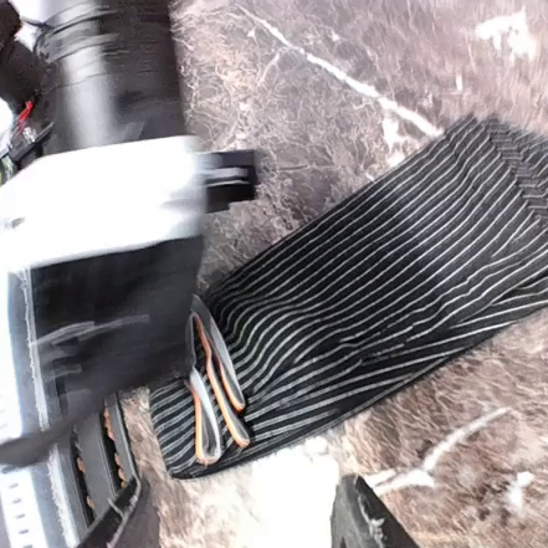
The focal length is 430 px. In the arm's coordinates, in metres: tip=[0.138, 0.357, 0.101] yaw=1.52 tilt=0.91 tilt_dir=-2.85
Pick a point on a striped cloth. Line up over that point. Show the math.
Striped cloth: at (486, 229)
Spot straight below the gripper: (327, 490)
Gap right in the picture ~ 0.086 m
Gap up in the picture ~ 0.107 m
Picture right, in the arm's axes = (cos(yaw), sin(yaw)) = (cos(1.52), sin(1.52)) = (0.051, 0.999)
Picture up, in the arm's axes = (-sin(yaw), cos(yaw)) = (-0.999, 0.051)
Move = gap right * picture right + gap up * picture up = 0.086 * (0.051, 0.999) + 0.107 * (-0.999, 0.051) = (-0.103, 0.091) m
New position = tip + move = (0.138, 0.357) + (-0.103, 0.091) = (0.035, 0.448) m
Length of the move = sqrt((-0.103)**2 + 0.091**2) = 0.137 m
Lined up before the move (within 0.02 m)? 0.137 >= 0.02, so no
